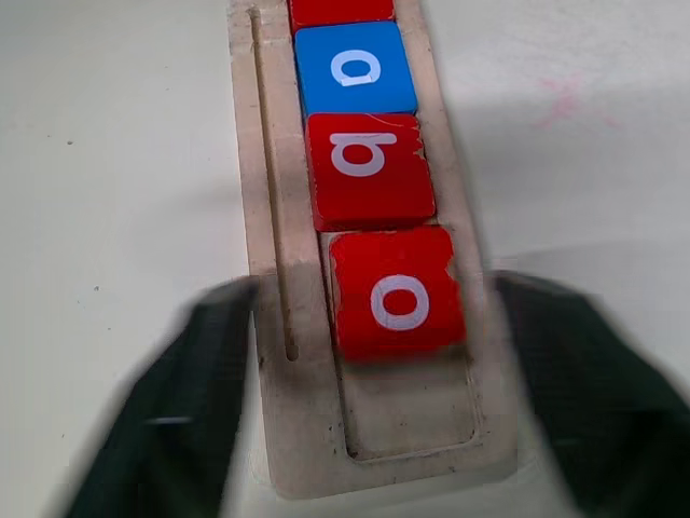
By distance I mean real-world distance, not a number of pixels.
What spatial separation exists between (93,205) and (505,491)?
0.137m

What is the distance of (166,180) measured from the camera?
0.421 feet

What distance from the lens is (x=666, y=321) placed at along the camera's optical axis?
11.8 cm

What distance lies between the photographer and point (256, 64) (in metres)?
0.128

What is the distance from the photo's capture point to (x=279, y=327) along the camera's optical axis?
10.5 cm

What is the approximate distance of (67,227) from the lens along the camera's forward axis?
0.124m

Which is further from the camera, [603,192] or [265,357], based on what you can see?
[603,192]

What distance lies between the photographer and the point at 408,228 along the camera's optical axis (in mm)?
109

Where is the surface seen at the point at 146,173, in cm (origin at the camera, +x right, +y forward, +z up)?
(-5.9, 12.9, 2.6)

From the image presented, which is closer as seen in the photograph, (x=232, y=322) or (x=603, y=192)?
(x=232, y=322)

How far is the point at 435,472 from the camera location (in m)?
0.101

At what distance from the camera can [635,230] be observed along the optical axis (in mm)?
126

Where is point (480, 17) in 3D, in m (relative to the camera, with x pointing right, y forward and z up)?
(0.049, 0.146, 0.083)

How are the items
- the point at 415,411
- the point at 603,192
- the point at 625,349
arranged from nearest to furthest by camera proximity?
the point at 625,349 → the point at 415,411 → the point at 603,192

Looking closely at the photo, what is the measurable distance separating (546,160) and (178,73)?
121 millimetres

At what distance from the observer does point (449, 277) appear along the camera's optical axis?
10.2 cm

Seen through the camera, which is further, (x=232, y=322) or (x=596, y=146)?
(x=596, y=146)

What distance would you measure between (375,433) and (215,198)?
0.080 meters

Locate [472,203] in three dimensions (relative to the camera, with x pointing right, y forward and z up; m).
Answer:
(0.040, 0.126, 0.016)

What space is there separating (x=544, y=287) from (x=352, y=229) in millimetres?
47

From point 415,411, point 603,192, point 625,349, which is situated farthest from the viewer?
point 603,192

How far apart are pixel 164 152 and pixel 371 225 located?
0.231 ft

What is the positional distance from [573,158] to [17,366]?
6.80 inches
